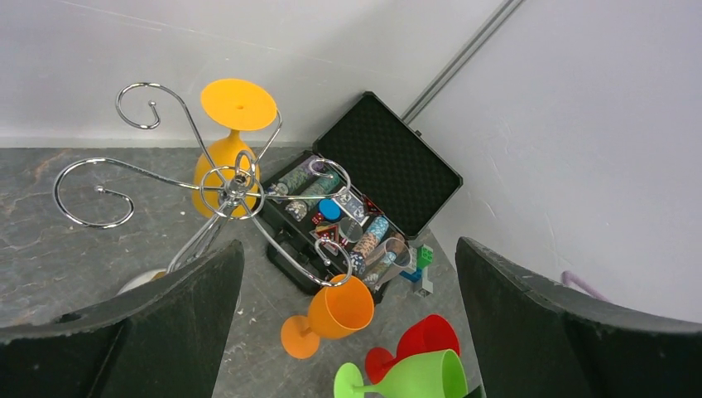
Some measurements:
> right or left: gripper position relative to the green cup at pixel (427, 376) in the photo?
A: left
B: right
A
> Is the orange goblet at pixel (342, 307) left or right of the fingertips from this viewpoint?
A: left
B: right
A
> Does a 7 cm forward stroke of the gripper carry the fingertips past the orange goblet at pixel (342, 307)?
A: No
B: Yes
A
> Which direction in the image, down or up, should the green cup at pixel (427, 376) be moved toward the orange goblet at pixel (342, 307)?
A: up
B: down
A
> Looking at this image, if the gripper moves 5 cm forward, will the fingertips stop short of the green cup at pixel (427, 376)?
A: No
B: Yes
A
